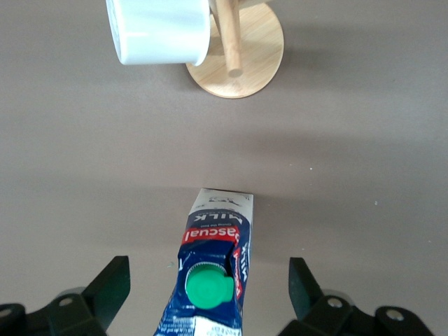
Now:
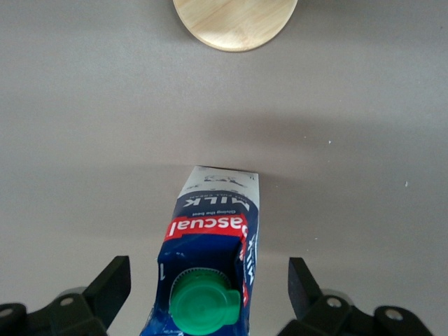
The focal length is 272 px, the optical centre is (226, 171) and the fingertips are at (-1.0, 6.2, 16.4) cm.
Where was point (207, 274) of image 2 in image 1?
[210, 267]
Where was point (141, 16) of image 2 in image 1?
[159, 72]
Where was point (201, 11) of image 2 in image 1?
[206, 69]
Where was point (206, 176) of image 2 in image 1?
[211, 197]
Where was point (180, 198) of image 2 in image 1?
[191, 215]
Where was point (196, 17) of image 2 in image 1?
[202, 73]
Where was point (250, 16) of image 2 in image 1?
[244, 72]
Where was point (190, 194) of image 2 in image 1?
[198, 212]
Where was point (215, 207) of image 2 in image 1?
[216, 221]
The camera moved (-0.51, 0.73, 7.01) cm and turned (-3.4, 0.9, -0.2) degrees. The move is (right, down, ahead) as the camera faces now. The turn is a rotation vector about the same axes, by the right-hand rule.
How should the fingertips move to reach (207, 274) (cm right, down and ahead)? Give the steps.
Match in image 1: (210, 267)
Lens distortion: small
Without the rotation = (210, 267) rotated by (3.4, -0.9, 0.2) degrees = (206, 249)
Shift in y = 249 - 274 = -25 px
Pixels from centre = 249 - 171 = 78 px
Depth = (focal length × move down - pixels from centre × move ahead) / shift = (272 × 0.73 - 78 × 7.01) / (-25) = (198.56 - 546.78) / (-25) = -348.22 / (-25) = 13.9 cm
Right of the camera = (x - centre x) × depth / focal length = (207 - 226) × 13.9 / 272 = -1.0 cm
Down from the camera = (y - centre y) × depth / focal length = (274 - 171) × 13.9 / 272 = 5.3 cm
Offset = (right, down, depth) - fingertips = (-1.0, 5.3, 13.9) - (-1.0, 6.2, 16.4) = (0.0, -0.9, -2.5) cm
Would the fingertips close on that exact spot? maybe
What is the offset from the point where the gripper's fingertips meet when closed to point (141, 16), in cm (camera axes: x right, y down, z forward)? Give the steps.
Match in image 1: (159, 72)
Lens distortion: small
Without the rotation = (159, 72) rotated by (3.4, -0.9, 0.2) degrees = (153, 53)
Shift in y = 53 - 16 = 37 px
Pixels from centre = 53 - 171 = -118 px
Depth = (focal length × move down - pixels from centre × move ahead) / shift = (272 × 0.73 - (-118) × 7.01) / 37 = (198.56 - (-827.18)) / 37 = 1025.74 / 37 = 27.7 cm
Right of the camera ≈ -8.8 cm
Down from the camera ≈ -15.9 cm
Offset = (right, down, depth) - fingertips = (-8.8, -15.9, 27.7) - (-1.0, 6.2, 16.4) = (-7.8, -22.1, 11.3) cm
Would the fingertips close on that exact spot? no
